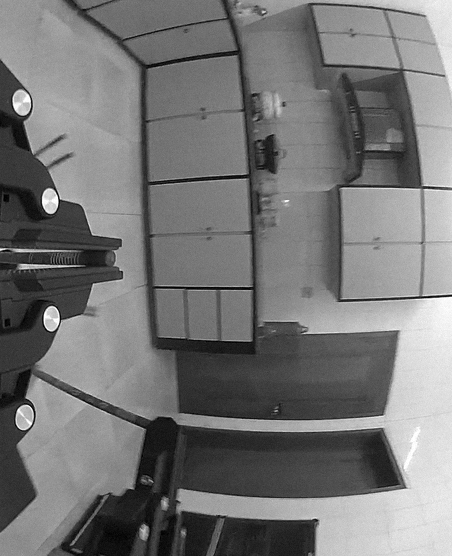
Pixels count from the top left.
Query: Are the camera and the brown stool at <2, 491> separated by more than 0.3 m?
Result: Yes
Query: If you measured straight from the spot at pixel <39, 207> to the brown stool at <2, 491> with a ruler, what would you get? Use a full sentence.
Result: The direct distance between the spot at pixel <39, 207> and the brown stool at <2, 491> works out to 0.96 m.
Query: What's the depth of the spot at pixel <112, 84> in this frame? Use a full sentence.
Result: In this image, the depth of the spot at pixel <112, 84> is roughly 1.56 m.
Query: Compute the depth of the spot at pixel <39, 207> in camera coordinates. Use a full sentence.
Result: The spot at pixel <39, 207> has a depth from the camera of 0.07 m.
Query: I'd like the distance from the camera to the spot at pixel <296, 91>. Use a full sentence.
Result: Relative to the camera, the spot at pixel <296, 91> sits at a depth of 2.25 m.
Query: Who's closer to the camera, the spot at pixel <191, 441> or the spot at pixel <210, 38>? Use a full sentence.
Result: Of the spot at pixel <191, 441> and the spot at pixel <210, 38>, the one in front from the camera's view is the spot at pixel <210, 38>.
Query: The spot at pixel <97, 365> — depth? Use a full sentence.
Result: Relative to the camera, the spot at pixel <97, 365> sits at a depth of 1.54 m.
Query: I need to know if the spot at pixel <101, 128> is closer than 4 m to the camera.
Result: Yes
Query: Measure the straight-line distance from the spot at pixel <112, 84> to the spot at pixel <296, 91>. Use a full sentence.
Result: The segment joining the spot at pixel <112, 84> and the spot at pixel <296, 91> has a length of 1.49 m.
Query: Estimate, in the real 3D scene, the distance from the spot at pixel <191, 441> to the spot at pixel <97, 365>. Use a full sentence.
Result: Between the spot at pixel <191, 441> and the spot at pixel <97, 365>, the distance is 1.65 m.
